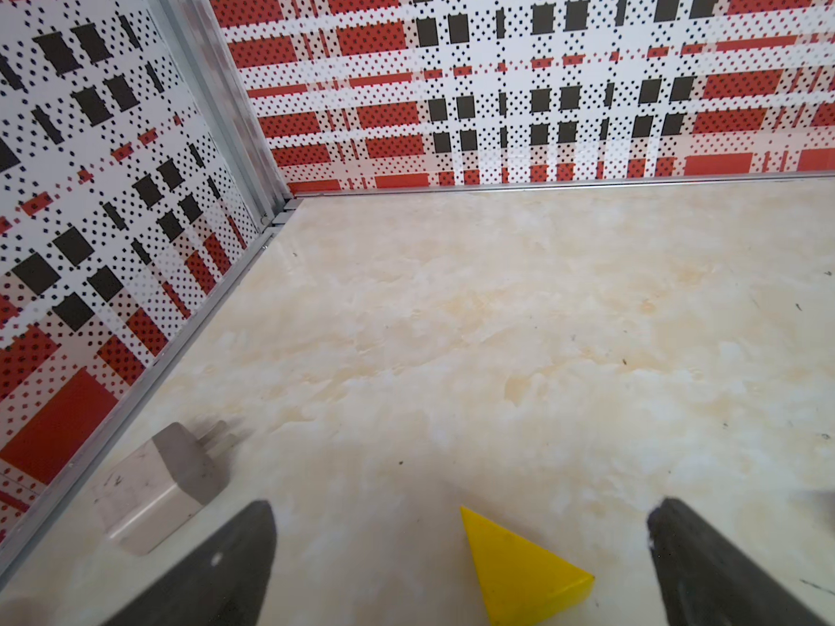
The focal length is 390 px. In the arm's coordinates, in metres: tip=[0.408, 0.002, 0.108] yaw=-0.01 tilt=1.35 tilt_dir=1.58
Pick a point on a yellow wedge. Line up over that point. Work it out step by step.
Yellow wedge: pixel (531, 583)
Where the gripper would land: (483, 610)
Gap right in the image ≈ 0.018 m
Gap up in the image ≈ 0.007 m
Image right, in the arm's axes = (cos(yaw), sin(yaw)) = (cos(-0.01), sin(-0.01)) = (1.000, -0.010)
Image up, in the arm's axes = (-sin(yaw), cos(yaw)) = (0.010, 1.000)
Move = gap right × image right + gap up × image up = 0.018 × (1.000, -0.010) + 0.007 × (0.010, 1.000) = (0.018, 0.007) m
New position = tip + move = (0.408, 0.002) + (0.018, 0.007) = (0.426, 0.009) m
Length of the move = √(0.018² + 0.007²) = 0.019 m
Lined up to begin with (within 0.02 m)? 0.019 < 0.02, so yes
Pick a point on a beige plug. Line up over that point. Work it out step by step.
Beige plug: pixel (162, 484)
Where the gripper would land: (483, 610)
Gap right in the image ≈ -0.153 m
Gap up in the image ≈ 0.050 m
Image right, in the arm's axes = (cos(yaw), sin(yaw)) = (cos(-0.01), sin(-0.01)) = (1.000, -0.010)
Image up, in the arm's axes = (-sin(yaw), cos(yaw)) = (0.010, 1.000)
Move = gap right × image right + gap up × image up = -0.153 × (1.000, -0.010) + 0.050 × (0.010, 1.000) = (-0.152, 0.052) m
New position = tip + move = (0.408, 0.002) + (-0.152, 0.052) = (0.256, 0.054) m
Length of the move = √((-0.152)² + 0.052²) = 0.161 m
Lined up to begin with (within 0.02 m)? 0.161 ≥ 0.02, so no
